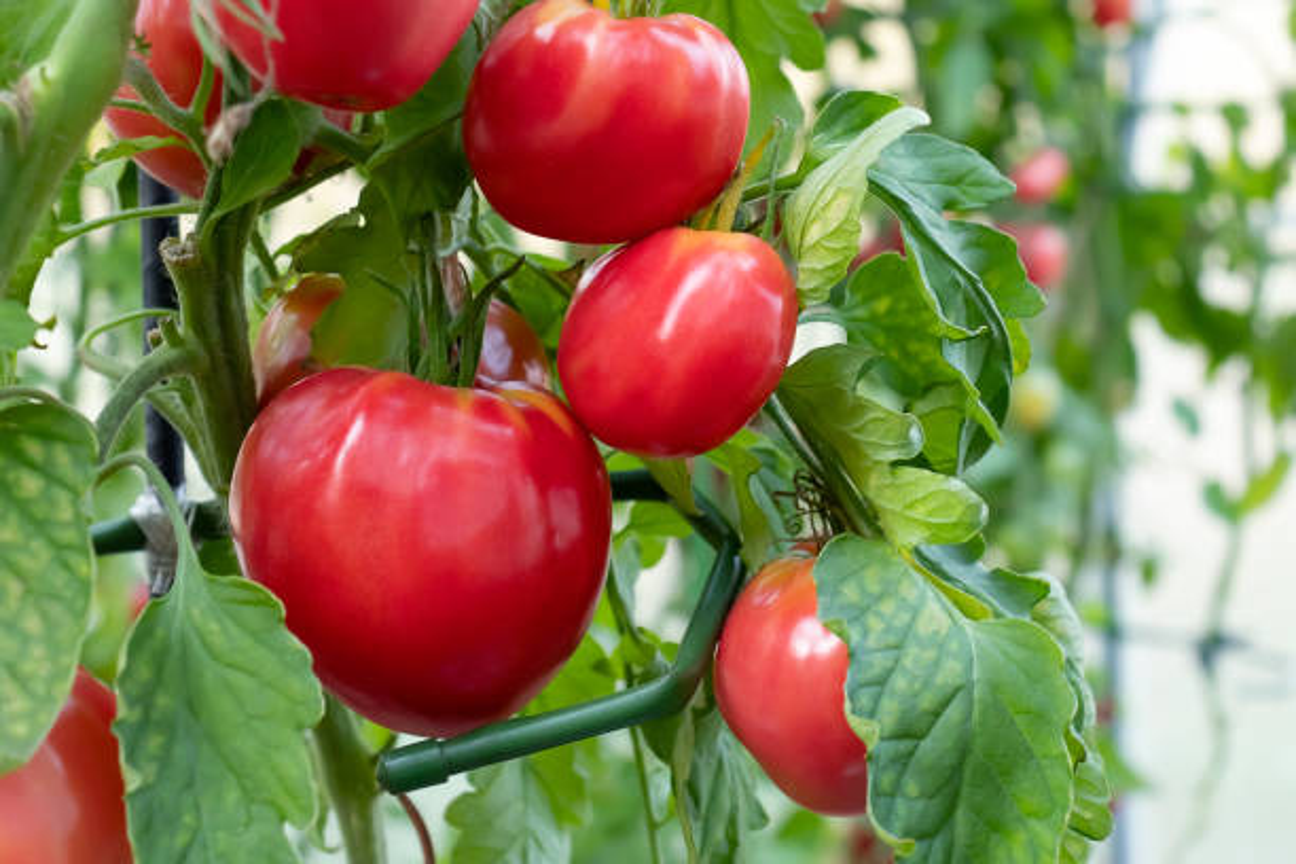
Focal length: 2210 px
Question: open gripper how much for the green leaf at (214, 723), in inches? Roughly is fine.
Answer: It's about 2 in across.

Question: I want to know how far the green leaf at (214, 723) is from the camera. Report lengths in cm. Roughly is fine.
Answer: The depth is 52 cm.

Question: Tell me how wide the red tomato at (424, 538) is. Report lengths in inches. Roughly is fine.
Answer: I'd say 4 in.

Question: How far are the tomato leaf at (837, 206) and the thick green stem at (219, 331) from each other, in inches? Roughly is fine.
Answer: About 6 in, straight-line.

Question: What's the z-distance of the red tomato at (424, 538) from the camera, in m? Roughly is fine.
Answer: Depth: 0.54 m.

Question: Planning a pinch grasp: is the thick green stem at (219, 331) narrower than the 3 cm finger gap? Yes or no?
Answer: yes

